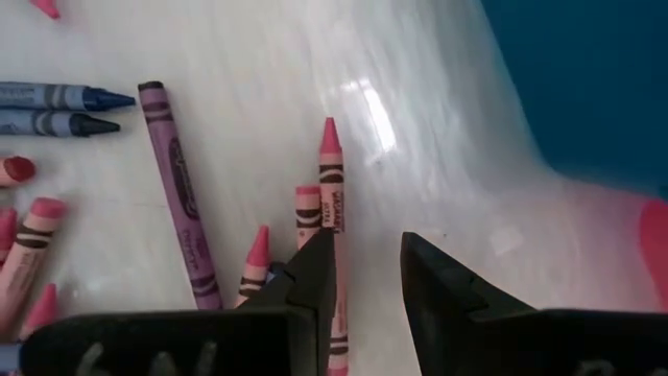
The distance between the lens and the pink crayon at (332, 213) is eleven centimetres.
From the lens, the spot at pixel (451, 303) is about seven centimetres away.
Measured from the camera, the farther of the spot at pixel (341, 188) and the spot at pixel (413, 322) is the spot at pixel (341, 188).
